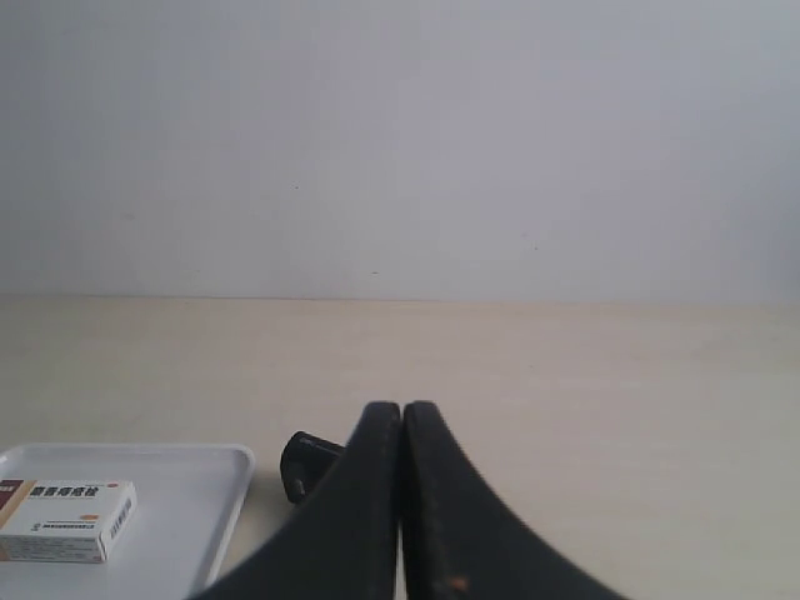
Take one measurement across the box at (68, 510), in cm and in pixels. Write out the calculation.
True size ≈ 6.3 cm
Endpoints: (68, 481), (68, 561)
Size in the image = 561 - 481 = 80 px
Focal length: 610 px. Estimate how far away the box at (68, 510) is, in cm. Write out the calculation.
Distance from the camera = focal length · true size / size in the image = 610 · 6.3 / 80 = 48.0 cm
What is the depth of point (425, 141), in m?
0.731
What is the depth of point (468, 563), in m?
0.068
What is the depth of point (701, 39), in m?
0.654
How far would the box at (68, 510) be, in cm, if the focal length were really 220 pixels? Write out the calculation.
Distance from the camera = focal length · true size / size in the image = 220 · 6.3 / 80 = 17.3 cm
